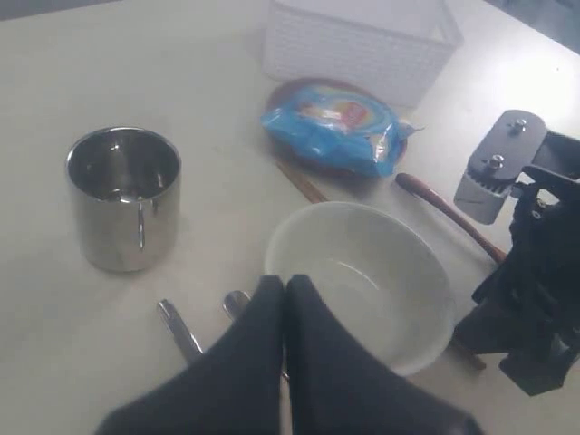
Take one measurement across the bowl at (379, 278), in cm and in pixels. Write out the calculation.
Real span ≈ 14.1 cm
Edge pixels: (291, 215), (451, 337)
Span in the image = sqrt((451 - 291)^2 + (337 - 215)^2) = 201 px
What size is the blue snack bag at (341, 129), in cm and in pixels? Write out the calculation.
Real span ≈ 13.0 cm
Edge pixels: (281, 104), (400, 154)
Span in the image = sqrt((400 - 281)^2 + (154 - 104)^2) = 129 px
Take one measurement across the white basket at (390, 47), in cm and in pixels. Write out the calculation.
Real span ≈ 21.5 cm
Edge pixels: (265, 53), (452, 53)
Span in the image = 452 - 265 = 187 px
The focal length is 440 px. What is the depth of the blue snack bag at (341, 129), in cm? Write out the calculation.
Depth = focal length * real span / span in the image = 440 * 13.0 / 129 = 44.3 cm
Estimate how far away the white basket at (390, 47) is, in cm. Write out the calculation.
Depth = focal length * real span / span in the image = 440 * 21.5 / 187 = 50.6 cm
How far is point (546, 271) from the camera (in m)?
0.26
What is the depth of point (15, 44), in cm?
50.3
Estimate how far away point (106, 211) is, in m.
0.28
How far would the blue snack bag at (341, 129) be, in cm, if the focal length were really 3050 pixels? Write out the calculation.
Depth = focal length * real span / span in the image = 3050 * 13.0 / 129 = 307.4 cm
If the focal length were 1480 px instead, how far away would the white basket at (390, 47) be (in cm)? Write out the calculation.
Depth = focal length * real span / span in the image = 1480 * 21.5 / 187 = 170.2 cm
